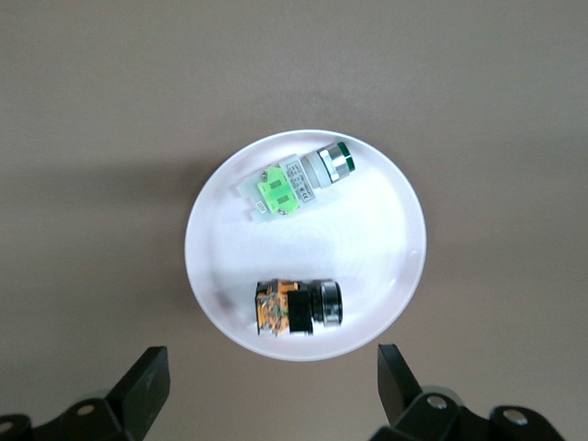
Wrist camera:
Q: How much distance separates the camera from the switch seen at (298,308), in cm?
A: 26.9 centimetres
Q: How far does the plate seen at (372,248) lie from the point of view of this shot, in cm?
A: 29.3 centimetres
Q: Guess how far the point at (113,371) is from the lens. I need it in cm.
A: 30.4 centimetres
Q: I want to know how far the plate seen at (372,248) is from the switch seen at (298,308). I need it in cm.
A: 7.9 centimetres
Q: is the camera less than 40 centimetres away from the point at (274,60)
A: yes
